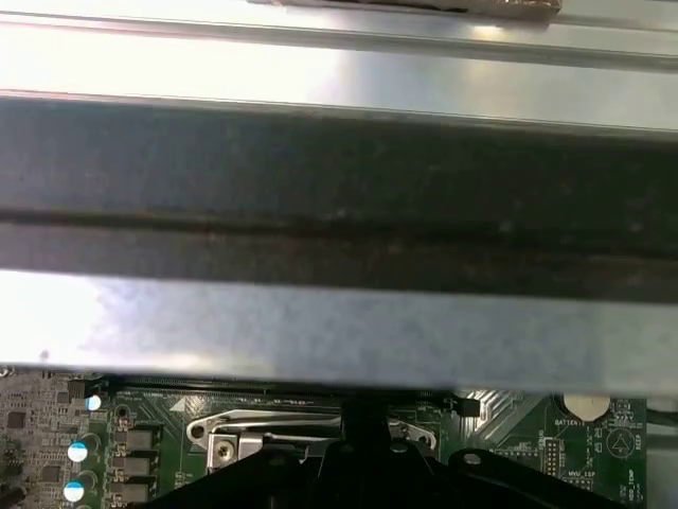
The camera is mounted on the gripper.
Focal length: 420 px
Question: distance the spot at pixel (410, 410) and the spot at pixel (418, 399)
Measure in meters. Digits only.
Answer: 0.008

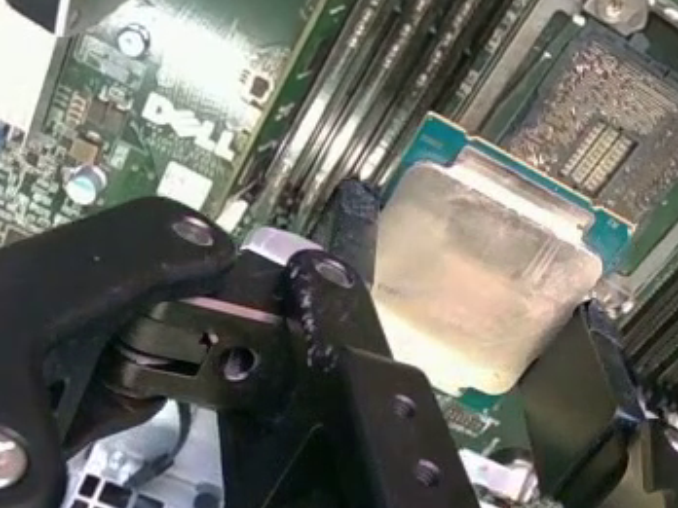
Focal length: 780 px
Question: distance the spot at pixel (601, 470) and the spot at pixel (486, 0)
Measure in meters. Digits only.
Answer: 0.123

